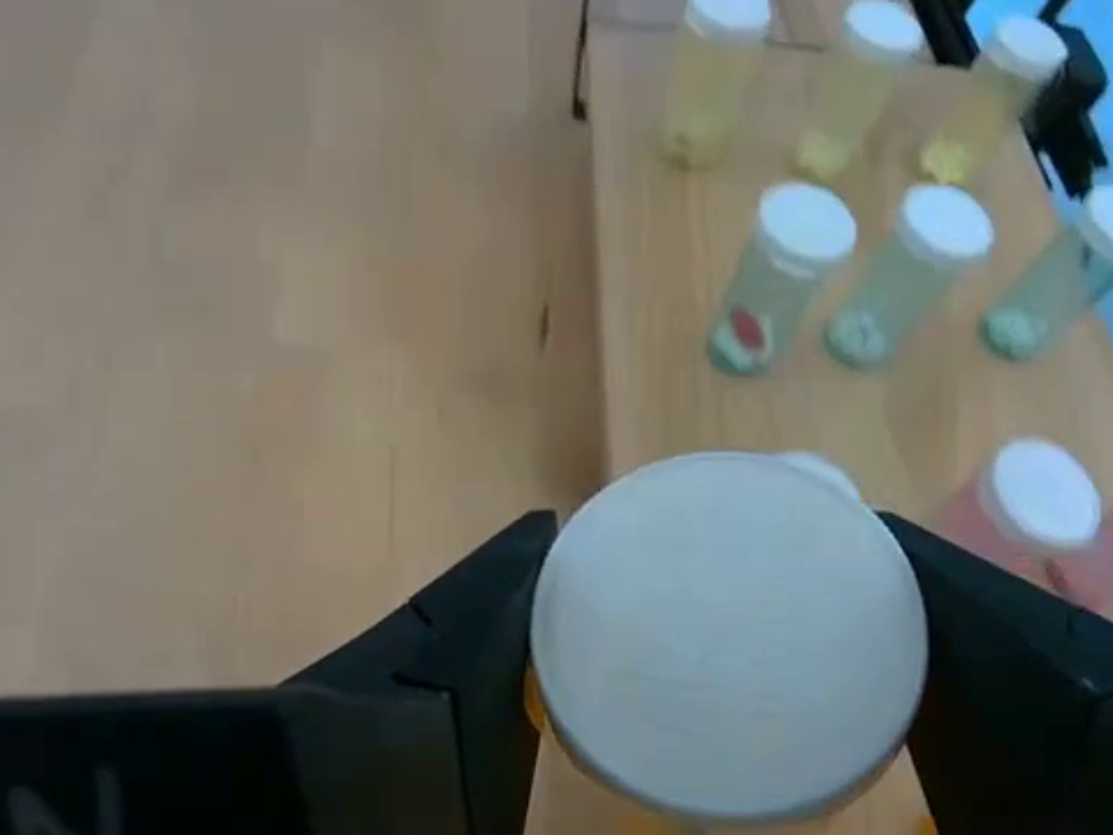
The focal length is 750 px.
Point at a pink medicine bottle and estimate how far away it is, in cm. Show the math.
Location: (1021, 513)
Edges: (981, 472), (1069, 560)
Apparent size = √((1069 - 981)² + (560 - 472)²) = 124 px
True size ≈ 2.7 cm
Depth = focal length × true size / apparent size = 750 × 2.7 / 124 = 16.3 cm
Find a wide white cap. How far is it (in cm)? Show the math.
Location: (726, 627)
Edges: (532, 637), (926, 637)
Apparent size = 926 - 532 = 394 px
True size ≈ 4.5 cm
Depth = focal length × true size / apparent size = 750 × 4.5 / 394 = 8.6 cm
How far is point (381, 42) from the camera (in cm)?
35.1
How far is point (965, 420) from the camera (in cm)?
25.5
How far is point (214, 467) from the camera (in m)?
0.245
